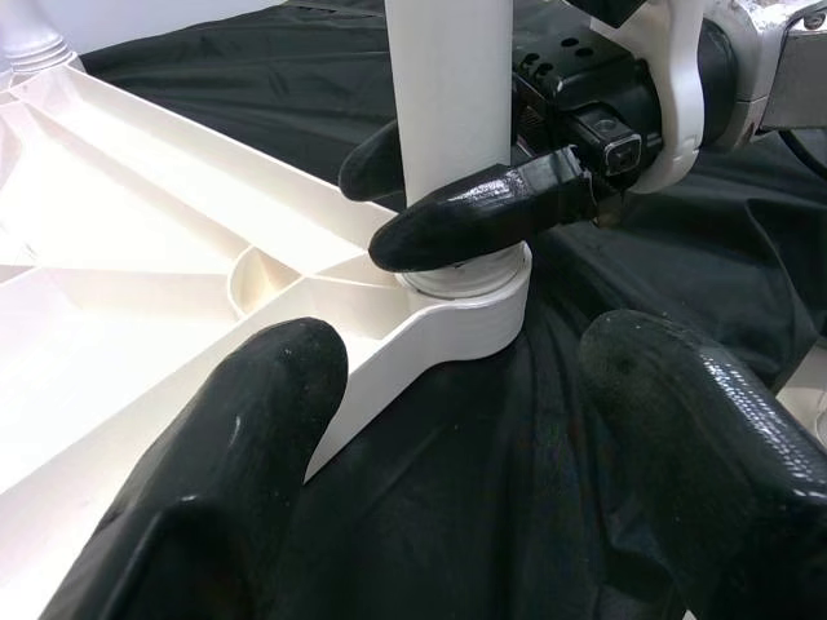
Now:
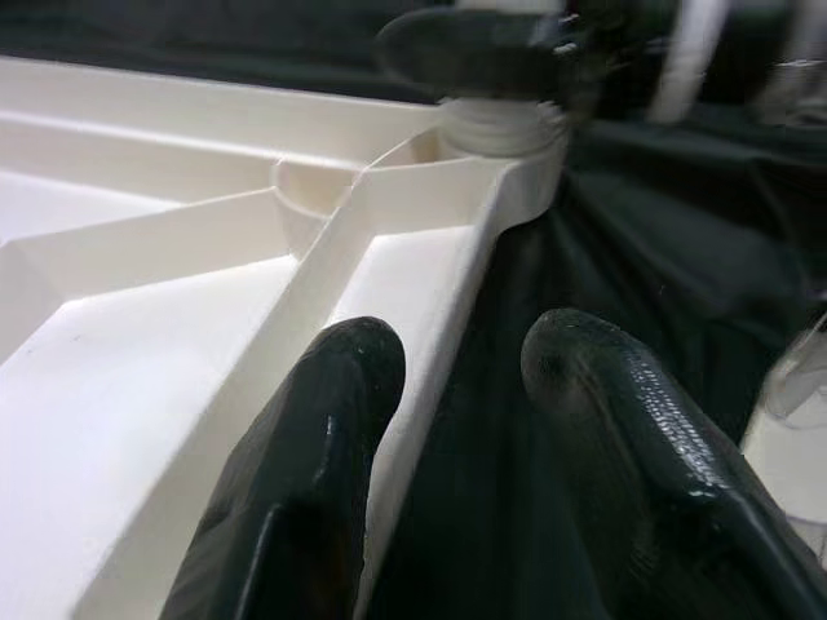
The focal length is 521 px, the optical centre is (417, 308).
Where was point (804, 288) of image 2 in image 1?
[798, 318]
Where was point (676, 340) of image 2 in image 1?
hidden
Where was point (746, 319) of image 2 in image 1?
[739, 348]
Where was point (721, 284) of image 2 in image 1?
[716, 316]
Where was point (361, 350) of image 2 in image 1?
on the gripper
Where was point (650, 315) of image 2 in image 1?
hidden
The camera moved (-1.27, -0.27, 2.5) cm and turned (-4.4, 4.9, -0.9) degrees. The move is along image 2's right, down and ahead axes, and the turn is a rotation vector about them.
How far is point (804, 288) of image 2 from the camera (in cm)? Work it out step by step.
Same point in image 1: (798, 318)
Lens distortion: small
Without the rotation = (798, 318) rotated by (4.4, -4.9, 0.9) degrees = (734, 284)
Disparity in x = 734 - 804 = -70 px
Pixels from centre = 734 - 417 = 317 px
Depth = (focal length * move right - pixels from centre * move ahead) / disparity = (521 * (-1.27) - 317 * 2.5) / (-70) = (-661.67 - 792.5) / (-70) = -1454.17 / (-70) = 20.8 cm
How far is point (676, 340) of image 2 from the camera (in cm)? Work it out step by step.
Same point in image 1: hidden, so can't triangulate
Depth by eye ≈ 19.2 cm
